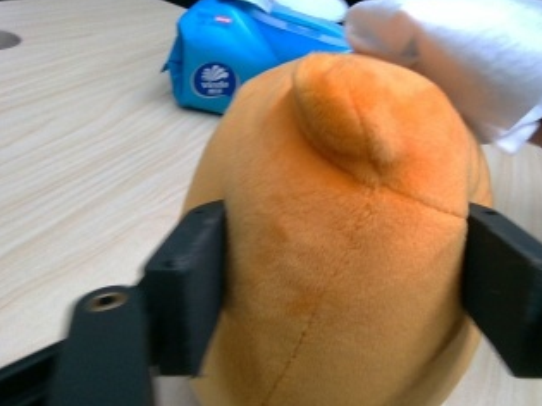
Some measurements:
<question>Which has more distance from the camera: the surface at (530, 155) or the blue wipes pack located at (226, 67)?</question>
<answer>The surface at (530, 155)</answer>
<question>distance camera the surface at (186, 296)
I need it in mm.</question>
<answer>About 67 mm</answer>
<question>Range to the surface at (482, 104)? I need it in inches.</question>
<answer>About 3.9 in</answer>
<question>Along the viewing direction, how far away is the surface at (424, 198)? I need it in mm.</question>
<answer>About 75 mm</answer>
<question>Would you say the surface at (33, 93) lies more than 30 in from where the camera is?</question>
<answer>No</answer>
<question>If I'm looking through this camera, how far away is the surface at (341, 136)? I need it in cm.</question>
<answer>About 7.4 cm</answer>
